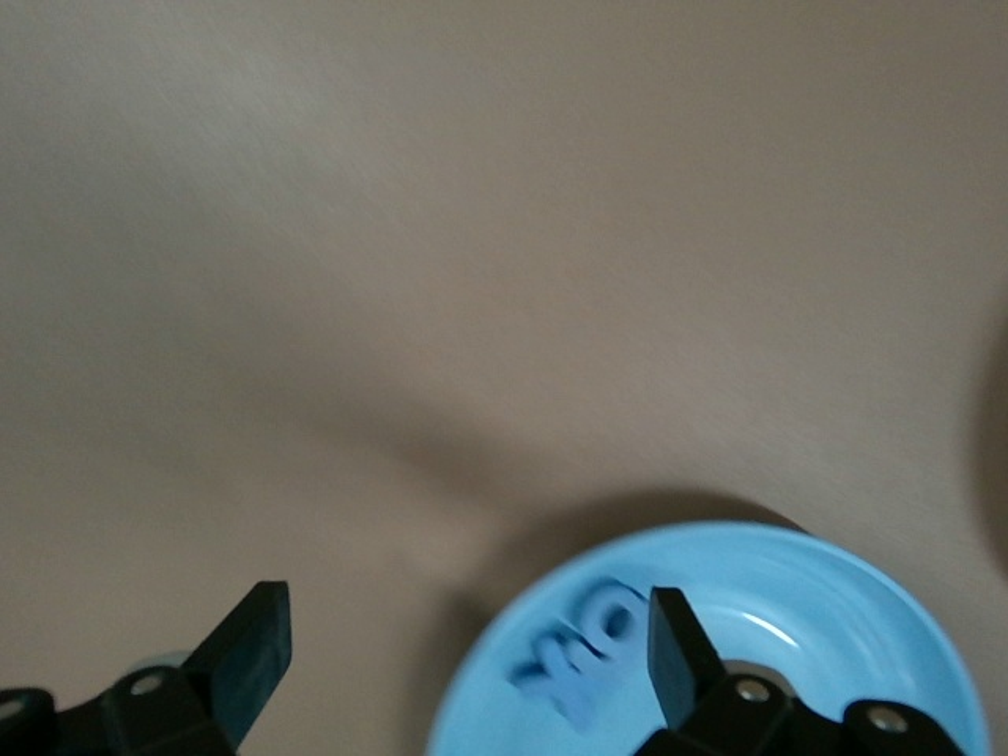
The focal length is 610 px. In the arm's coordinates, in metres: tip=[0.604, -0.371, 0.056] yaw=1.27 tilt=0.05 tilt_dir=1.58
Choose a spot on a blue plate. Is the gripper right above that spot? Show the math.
Blue plate: pixel (781, 599)
Spot straight below the gripper: (474, 541)
Offset right in the image ≈ 0.113 m
Offset up in the image ≈ -0.023 m
Image right, in the arm's axes = (cos(yaw), sin(yaw)) = (cos(1.27), sin(1.27)) = (0.296, 0.955)
Image up, in the arm's axes = (-sin(yaw), cos(yaw)) = (-0.955, 0.296)
Move = offset right * image right + offset up * image up = 0.113 * (0.296, 0.955) + (-0.023) * (-0.955, 0.296) = (0.055, 0.101) m
New position = tip + move = (0.604, -0.371) + (0.055, 0.101) = (0.659, -0.270) m
Distance to move = sqrt(0.055^2 + 0.101^2) = 0.115 m
Lined up (within 0.02 m)? 0.115 >= 0.02, so no
